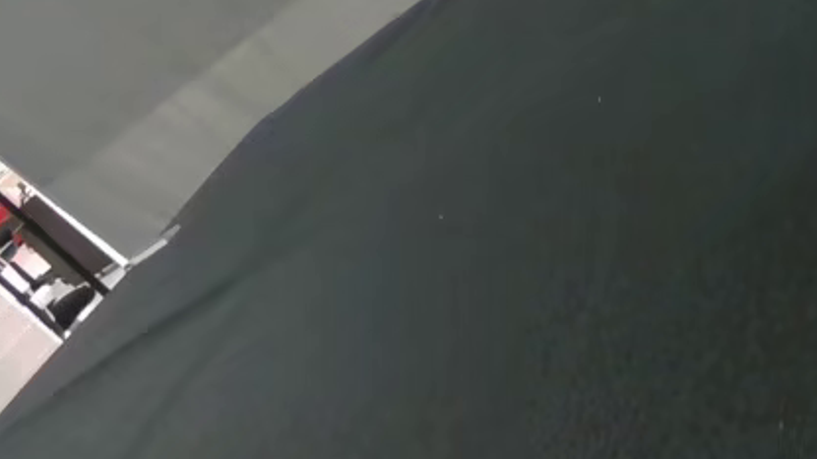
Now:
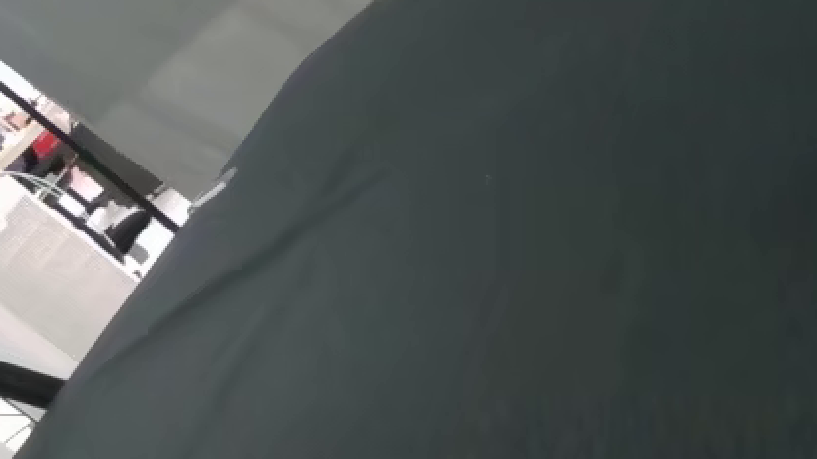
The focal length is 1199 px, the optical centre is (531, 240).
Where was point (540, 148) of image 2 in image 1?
[499, 183]
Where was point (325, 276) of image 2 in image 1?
[260, 320]
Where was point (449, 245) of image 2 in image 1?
[395, 281]
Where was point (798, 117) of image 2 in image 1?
[784, 133]
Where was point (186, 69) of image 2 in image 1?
[142, 140]
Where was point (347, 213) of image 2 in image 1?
[289, 258]
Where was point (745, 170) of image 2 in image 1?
[724, 188]
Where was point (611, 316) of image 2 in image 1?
[569, 341]
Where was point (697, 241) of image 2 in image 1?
[670, 261]
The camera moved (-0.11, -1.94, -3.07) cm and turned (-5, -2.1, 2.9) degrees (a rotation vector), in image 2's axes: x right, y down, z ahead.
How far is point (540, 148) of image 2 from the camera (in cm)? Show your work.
Match in image 1: (499, 183)
Lens distortion: small
Without the rotation = (499, 183) rotated by (5, 2.1, -2.9) degrees = (537, 78)
Disparity in y = 78 - 148 = -70 px
Pixels from centre = 78 - 240 = -162 px
Depth = (focal length · move down - pixels from centre · move ahead) / disparity = (1199 · (-1.94) - (-162) · (-3.07)) / (-70) = (-2326.06 - 497.34) / (-70) = -2823.4 / (-70) = 40.3 cm
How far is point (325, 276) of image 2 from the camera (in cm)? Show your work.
Match in image 1: (260, 320)
Lens distortion: small
Without the rotation = (260, 320) rotated by (5, 2.1, -2.9) degrees = (308, 227)
Disparity in y = 227 - 276 = -49 px
Pixels from centre = 227 - 240 = -13 px
Depth = (focal length · move down - pixels from centre · move ahead) / disparity = (1199 · (-1.94) - (-13) · (-3.07)) / (-49) = (-2326.06 - 39.91) / (-49) = -2365.97 / (-49) = 48.3 cm
